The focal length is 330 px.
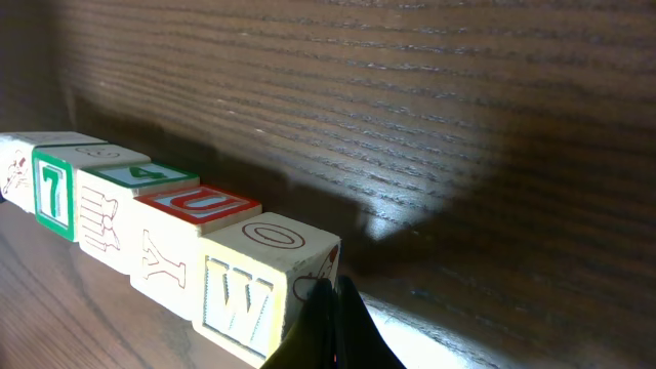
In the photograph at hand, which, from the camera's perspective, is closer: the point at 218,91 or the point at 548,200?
the point at 548,200

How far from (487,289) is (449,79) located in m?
0.054

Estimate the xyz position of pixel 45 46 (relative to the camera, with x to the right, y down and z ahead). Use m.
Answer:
(-0.139, -0.068, 0.164)

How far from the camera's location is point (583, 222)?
2.87 inches

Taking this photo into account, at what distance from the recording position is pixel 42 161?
0.121 m

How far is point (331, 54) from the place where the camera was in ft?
0.309

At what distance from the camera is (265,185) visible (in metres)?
0.112

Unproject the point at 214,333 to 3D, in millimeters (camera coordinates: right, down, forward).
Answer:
(-30, 41, 90)

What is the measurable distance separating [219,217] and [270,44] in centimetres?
5.5

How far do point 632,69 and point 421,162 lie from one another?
0.045 metres

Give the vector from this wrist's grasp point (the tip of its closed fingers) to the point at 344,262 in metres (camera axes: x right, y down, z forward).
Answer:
(0.006, -0.010, 0.008)

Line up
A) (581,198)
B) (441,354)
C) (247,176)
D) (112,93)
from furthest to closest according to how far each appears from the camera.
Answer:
(112,93) > (247,176) > (441,354) > (581,198)

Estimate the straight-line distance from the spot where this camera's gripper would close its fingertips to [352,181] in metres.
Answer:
0.036

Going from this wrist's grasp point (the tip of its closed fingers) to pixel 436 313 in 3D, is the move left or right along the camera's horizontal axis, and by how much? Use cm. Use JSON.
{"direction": "right", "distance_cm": 3.1}

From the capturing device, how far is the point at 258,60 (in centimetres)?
10.6

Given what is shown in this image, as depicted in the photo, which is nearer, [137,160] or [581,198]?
[581,198]

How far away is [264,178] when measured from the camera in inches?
4.42

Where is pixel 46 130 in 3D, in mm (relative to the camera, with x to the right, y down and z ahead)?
(-149, -28, 176)

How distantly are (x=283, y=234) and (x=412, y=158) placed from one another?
0.042 meters

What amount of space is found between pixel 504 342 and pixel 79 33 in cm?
20.2

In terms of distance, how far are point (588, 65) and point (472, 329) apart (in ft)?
0.224

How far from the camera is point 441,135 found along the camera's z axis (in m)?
0.084

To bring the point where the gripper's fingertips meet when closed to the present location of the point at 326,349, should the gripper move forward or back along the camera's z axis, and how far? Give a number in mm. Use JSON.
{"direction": "back", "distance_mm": 29}

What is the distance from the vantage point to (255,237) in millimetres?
92

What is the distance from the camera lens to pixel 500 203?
0.263 ft

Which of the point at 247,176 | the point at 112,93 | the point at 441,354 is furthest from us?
the point at 112,93

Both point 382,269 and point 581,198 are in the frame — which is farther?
point 382,269
